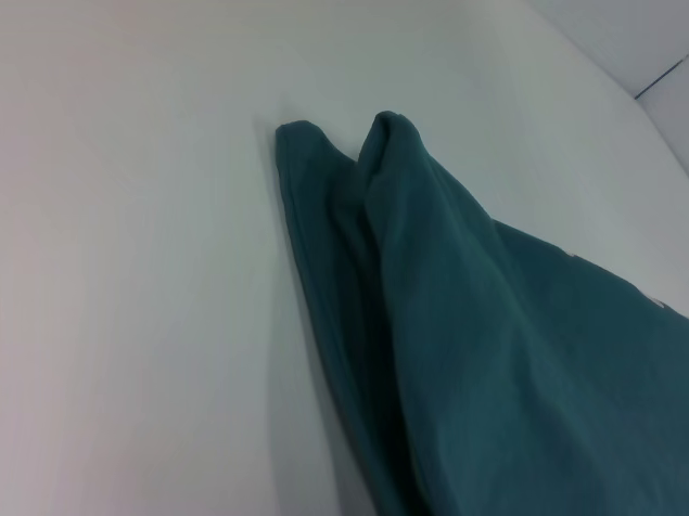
Which one is closer to the lens, the spot at (679, 418) or the spot at (173, 474), in this image? The spot at (173, 474)
I want to know how far the spot at (666, 28) is from the camera. About 1114 millimetres
Range to the spot at (633, 117)? About 1078 millimetres
how far away is the spot at (330, 494) from the spot at (81, 97) About 163 millimetres
what is distance between the spot at (173, 474) and the spot at (633, 117) About 1073 millimetres
Would you say the spot at (54, 263) or the spot at (81, 97) is farther from the camera? The spot at (81, 97)
Distance between the spot at (679, 418) and the spot at (54, 263) please About 394 millimetres
What's the camera depth reading for the spot at (330, 494)? About 207 millimetres
